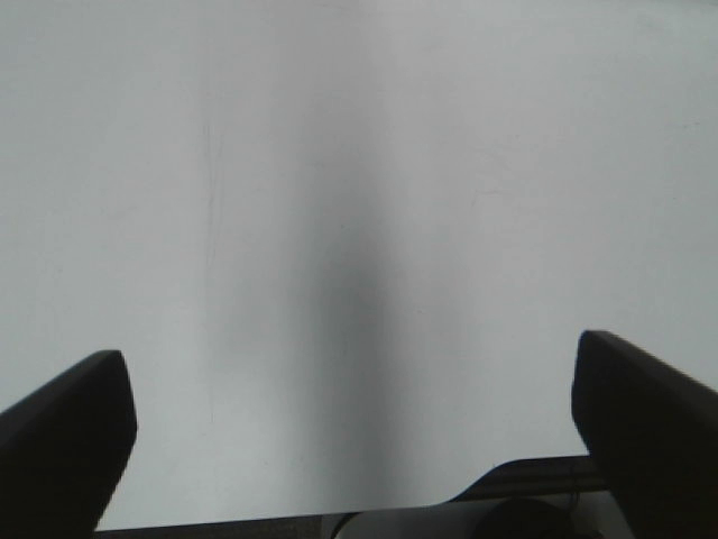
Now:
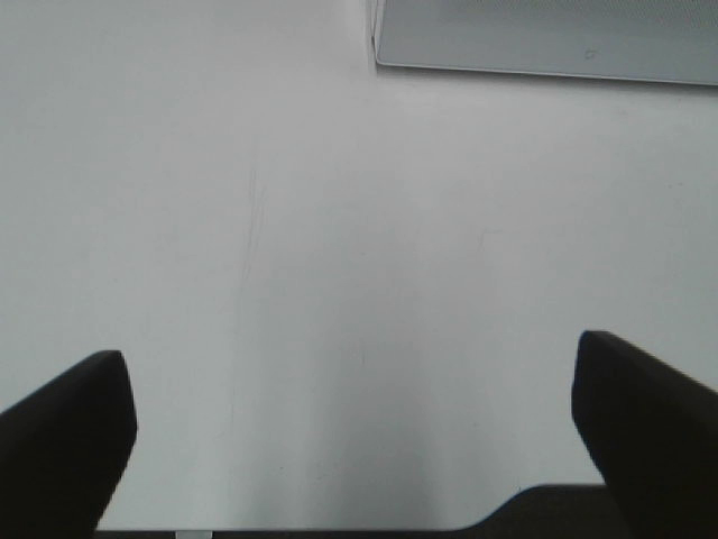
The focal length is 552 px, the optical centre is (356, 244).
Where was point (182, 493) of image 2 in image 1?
[169, 494]
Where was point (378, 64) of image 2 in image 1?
out of view
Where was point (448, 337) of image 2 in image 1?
[431, 316]
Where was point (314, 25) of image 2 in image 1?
out of view
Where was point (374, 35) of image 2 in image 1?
out of view
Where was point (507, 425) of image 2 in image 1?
[486, 403]
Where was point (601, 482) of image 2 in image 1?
[570, 451]
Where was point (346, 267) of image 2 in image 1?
[321, 240]
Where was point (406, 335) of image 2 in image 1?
[388, 316]
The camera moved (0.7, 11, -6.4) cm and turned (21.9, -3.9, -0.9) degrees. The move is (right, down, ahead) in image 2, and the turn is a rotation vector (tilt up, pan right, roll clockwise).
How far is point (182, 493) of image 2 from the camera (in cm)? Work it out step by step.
Match in image 1: (169, 494)
Lens distortion: small
Corrected for the turn = (169, 494) rotated by (-21.9, 3.9, 0.9) degrees = (153, 805)
Shift in y = 805 - 493 = 312 px
Pixels from centre = 805 - 244 = 561 px
Depth = (focal length · move down - pixels from centre · move ahead) / shift = (552 · 11 - 561 · (-6.4)) / 312 = (6072 - (-3590.4)) / 312 = 9662.4 / 312 = 31.0 cm
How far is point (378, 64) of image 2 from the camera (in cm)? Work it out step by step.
Match in image 1: out of view, so can't triangulate
Depth ≈ 47.6 cm
